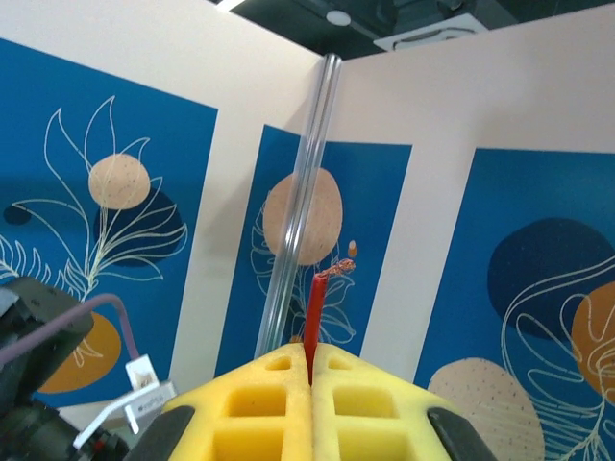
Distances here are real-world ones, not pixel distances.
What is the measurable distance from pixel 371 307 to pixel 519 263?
0.916 feet

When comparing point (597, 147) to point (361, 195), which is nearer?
point (597, 147)

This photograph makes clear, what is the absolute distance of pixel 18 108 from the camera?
1.893ft

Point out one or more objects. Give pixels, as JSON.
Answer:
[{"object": "red cable", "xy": [316, 318]}]

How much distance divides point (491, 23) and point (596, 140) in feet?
9.81

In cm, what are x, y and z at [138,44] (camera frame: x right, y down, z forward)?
(-29.1, -32.5, 65.4)

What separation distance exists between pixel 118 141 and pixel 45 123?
10.9cm

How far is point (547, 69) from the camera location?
20.28 inches

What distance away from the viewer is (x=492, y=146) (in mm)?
565

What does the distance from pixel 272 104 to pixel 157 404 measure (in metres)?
0.67

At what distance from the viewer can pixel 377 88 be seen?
30.32 inches

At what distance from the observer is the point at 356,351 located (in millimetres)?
731

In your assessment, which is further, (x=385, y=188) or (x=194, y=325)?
(x=194, y=325)

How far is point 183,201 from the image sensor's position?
2.478ft

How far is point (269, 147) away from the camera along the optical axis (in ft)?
2.76

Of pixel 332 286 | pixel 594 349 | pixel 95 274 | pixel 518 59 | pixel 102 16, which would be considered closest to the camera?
pixel 594 349

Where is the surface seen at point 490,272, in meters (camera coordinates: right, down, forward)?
(0.268, 0.061, 0.545)

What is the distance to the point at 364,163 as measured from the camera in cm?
77.4
